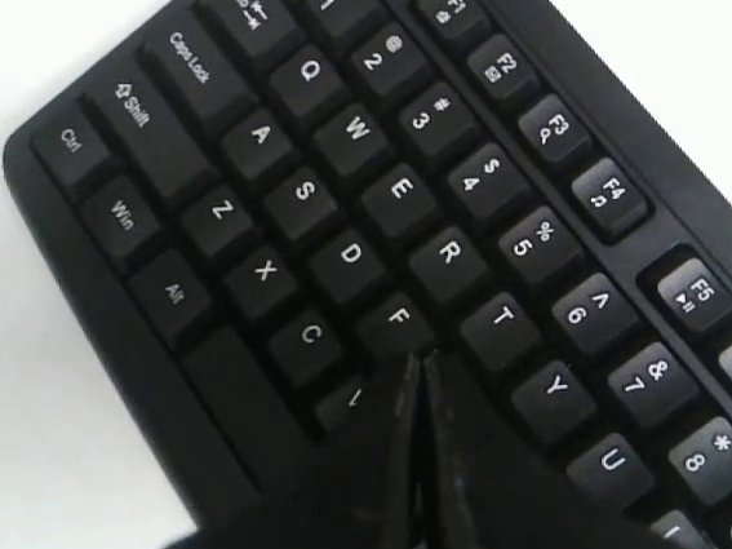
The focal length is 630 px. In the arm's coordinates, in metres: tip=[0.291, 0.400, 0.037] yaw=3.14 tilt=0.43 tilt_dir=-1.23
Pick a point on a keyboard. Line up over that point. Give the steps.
Keyboard: at (325, 172)
Going straight down, the gripper lands at: (433, 407)
Offset right in the image ≈ -0.027 m
Offset up in the image ≈ 0.055 m
Image right, in the arm's axes = (cos(yaw), sin(yaw)) = (cos(3.14), sin(3.14)) = (-1.000, 0.002)
Image up, in the arm's axes = (-sin(yaw), cos(yaw)) = (-0.002, -1.000)
Move = offset right × image right + offset up × image up = -0.027 × (-1.000, 0.002) + 0.055 × (-0.002, -1.000) = (0.027, -0.055) m
New position = tip + move = (0.291, 0.400) + (0.027, -0.055) = (0.318, 0.345) m
Distance to move = √(0.027² + (-0.055)²) = 0.061 m
Lined up already (within 0.02 m)? 0.061 ≥ 0.02, so no
